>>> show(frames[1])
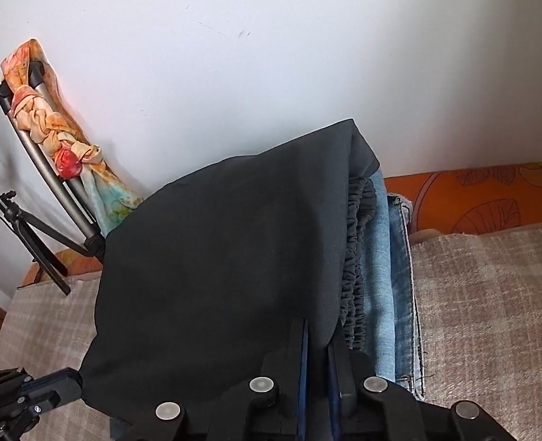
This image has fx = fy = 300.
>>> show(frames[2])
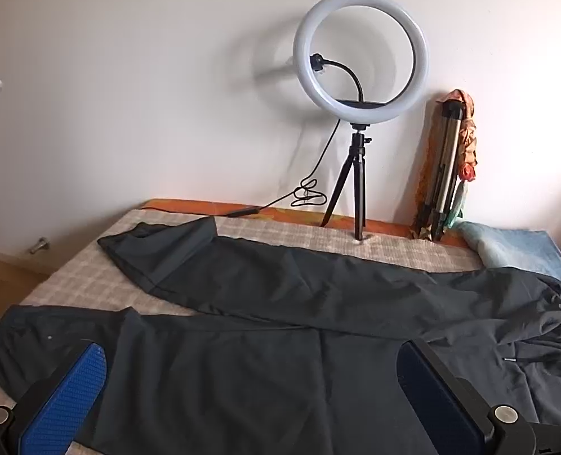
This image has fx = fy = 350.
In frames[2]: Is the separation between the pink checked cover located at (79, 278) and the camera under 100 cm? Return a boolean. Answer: true
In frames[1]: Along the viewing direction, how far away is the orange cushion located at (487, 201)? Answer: around 24.1 cm
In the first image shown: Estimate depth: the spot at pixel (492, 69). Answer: around 18.1 cm
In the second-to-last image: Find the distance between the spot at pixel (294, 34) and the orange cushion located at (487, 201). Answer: around 23.6 cm
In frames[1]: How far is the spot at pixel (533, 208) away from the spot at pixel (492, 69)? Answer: around 14.0 cm
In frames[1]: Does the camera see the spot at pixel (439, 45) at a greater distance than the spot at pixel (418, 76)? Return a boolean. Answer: false
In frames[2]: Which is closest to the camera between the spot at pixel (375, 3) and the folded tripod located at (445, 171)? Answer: the spot at pixel (375, 3)
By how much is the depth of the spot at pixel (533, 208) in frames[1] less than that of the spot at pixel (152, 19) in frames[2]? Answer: 44.6 cm
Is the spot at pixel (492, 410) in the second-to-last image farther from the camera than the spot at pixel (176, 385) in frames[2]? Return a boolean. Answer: false
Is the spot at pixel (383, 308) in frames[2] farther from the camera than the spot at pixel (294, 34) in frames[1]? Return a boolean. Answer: true
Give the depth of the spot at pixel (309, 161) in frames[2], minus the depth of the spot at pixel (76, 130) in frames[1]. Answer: 46.8 cm
